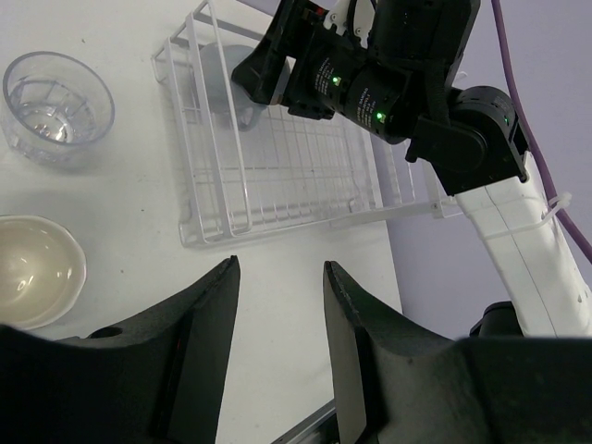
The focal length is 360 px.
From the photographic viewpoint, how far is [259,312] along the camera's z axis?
0.541 metres

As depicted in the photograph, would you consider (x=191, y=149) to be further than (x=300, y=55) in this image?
Yes

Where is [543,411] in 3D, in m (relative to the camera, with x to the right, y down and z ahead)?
(0.021, 0.016, 0.030)

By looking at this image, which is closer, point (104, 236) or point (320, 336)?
point (104, 236)

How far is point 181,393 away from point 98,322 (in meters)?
0.364

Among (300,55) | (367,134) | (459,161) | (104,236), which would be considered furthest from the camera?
(367,134)

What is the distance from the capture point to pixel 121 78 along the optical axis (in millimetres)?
443

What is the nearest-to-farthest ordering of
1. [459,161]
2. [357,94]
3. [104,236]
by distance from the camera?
[459,161] < [357,94] < [104,236]

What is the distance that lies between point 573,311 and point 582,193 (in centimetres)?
44.2

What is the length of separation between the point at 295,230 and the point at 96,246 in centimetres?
31.6

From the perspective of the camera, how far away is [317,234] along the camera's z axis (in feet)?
2.177

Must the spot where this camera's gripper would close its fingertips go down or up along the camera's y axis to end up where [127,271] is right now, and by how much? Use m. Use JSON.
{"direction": "down", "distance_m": 0.036}

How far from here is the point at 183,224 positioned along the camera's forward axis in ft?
1.556

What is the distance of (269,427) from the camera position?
0.522 meters

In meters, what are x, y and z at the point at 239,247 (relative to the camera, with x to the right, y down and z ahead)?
(-0.081, 0.034, 0.532)

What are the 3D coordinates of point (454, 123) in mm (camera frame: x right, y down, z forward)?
(117, -74, 263)

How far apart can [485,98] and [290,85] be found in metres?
0.171

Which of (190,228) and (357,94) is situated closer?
(357,94)

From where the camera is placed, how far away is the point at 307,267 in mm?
631

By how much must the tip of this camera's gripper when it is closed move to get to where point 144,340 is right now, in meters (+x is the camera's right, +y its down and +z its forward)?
(-0.021, 0.004, -0.084)

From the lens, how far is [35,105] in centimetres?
35.9

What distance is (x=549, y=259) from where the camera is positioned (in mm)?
294

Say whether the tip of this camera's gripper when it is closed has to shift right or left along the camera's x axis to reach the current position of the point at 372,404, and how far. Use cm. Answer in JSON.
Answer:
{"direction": "right", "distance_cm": 1.9}

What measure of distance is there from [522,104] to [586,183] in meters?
0.182

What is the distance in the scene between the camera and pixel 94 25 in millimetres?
429

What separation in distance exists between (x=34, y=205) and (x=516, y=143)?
0.444 metres

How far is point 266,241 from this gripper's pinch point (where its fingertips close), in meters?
0.426
